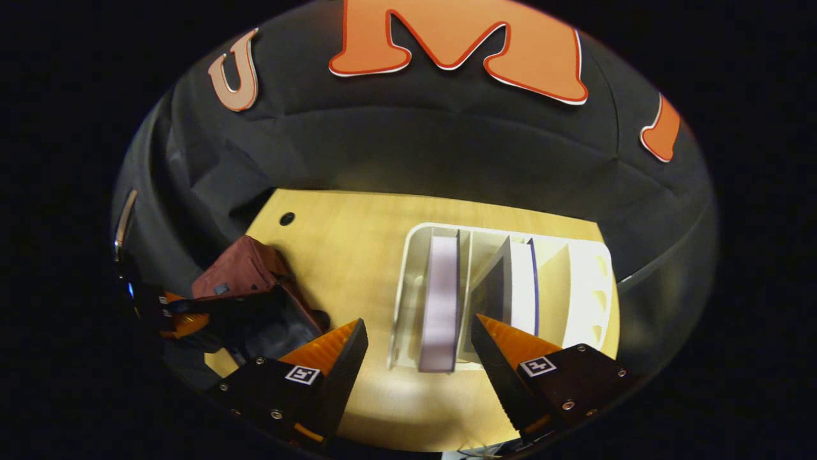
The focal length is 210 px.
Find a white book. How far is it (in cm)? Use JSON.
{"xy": [441, 317], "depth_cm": 16.4}
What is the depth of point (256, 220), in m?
0.535
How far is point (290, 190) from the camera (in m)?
0.599
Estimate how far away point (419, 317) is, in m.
0.358
